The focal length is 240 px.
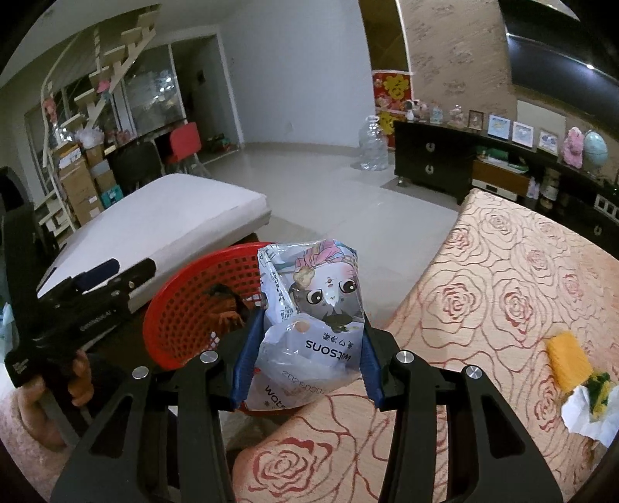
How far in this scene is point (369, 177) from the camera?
163.7 cm

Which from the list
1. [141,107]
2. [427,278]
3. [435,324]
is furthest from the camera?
[141,107]

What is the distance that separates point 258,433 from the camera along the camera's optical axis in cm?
43.5

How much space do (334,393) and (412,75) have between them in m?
1.91

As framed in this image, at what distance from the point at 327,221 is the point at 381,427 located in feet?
3.66

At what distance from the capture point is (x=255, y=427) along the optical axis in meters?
0.45

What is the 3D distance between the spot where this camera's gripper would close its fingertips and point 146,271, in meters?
0.15

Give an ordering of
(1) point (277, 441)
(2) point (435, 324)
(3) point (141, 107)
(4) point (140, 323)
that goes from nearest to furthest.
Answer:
(1) point (277, 441) → (2) point (435, 324) → (4) point (140, 323) → (3) point (141, 107)

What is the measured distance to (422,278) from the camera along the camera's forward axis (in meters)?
0.30

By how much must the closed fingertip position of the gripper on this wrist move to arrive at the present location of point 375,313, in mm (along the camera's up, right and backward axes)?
(-153, 223, -615)

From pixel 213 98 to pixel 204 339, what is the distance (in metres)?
4.28

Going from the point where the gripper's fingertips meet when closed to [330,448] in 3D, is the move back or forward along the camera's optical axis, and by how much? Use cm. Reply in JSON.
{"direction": "forward", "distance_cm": 2.7}

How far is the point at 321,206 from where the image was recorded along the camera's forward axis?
138.2 centimetres

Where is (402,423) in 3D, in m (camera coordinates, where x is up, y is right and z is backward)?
(-0.044, 0.025, -0.047)

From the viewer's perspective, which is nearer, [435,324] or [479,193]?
[435,324]

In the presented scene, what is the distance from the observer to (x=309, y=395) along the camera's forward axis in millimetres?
97

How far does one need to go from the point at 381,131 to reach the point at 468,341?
1781 millimetres

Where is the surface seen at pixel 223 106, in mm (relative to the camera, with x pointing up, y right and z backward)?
(2394, -1344, -3130)

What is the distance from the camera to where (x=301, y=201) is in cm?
149.0

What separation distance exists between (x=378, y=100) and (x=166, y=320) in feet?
6.54

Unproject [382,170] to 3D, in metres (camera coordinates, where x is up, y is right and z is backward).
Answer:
(0.649, 0.574, -1.698)

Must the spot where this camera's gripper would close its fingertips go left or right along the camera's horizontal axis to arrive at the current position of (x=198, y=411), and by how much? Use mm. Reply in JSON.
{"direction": "left", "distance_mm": 31}

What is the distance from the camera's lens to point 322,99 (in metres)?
1.96

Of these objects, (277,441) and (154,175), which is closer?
(277,441)

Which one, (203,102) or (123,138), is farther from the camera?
(203,102)

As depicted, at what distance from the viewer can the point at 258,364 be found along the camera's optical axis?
0.10 meters

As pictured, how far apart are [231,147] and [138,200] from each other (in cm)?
321.8
